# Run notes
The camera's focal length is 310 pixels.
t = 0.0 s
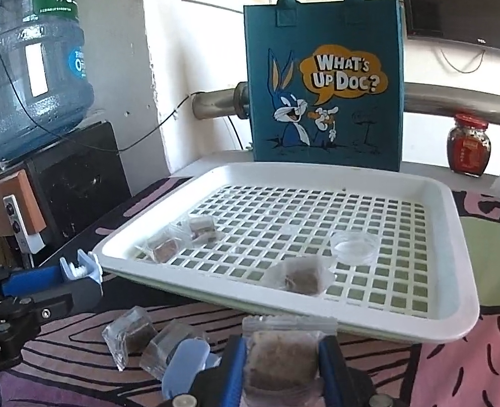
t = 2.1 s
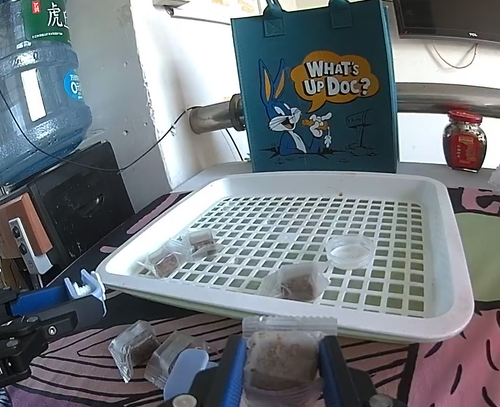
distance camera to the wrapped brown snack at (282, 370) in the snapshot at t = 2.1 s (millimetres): 103
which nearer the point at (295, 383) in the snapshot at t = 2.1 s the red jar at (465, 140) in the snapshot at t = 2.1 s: point at (295, 383) in the snapshot at t = 2.1 s
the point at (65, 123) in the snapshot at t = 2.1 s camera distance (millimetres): 468
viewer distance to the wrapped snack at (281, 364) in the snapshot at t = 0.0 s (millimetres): 104
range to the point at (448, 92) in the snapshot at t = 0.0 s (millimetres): 461
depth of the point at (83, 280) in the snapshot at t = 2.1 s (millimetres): 191
